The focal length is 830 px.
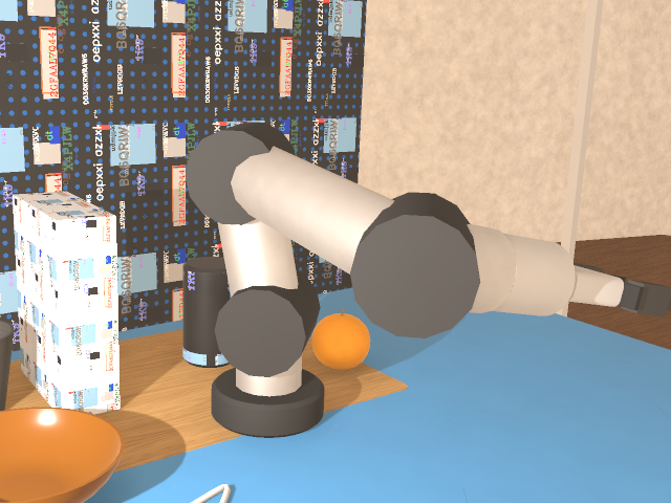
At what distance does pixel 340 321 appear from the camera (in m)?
0.976

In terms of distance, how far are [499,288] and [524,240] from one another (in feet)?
0.189

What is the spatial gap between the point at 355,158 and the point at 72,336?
0.860 metres

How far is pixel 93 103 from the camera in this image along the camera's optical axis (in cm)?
122.3

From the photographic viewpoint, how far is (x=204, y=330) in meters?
0.965

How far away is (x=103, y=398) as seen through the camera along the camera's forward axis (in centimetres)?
84.4

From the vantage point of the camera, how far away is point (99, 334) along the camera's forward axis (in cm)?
82.6

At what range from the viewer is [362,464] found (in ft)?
2.527

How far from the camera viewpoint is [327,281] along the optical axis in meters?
1.593

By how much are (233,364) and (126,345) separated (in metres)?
0.288

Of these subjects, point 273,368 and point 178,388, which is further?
point 178,388

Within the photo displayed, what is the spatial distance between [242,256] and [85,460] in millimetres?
234

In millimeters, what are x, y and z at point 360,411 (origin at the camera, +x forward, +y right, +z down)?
(884, 26, 170)

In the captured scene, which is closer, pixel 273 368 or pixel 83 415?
pixel 83 415

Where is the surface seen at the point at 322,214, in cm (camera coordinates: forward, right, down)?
(65.9, -1.0, -3.0)

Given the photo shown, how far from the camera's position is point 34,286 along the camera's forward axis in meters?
0.861
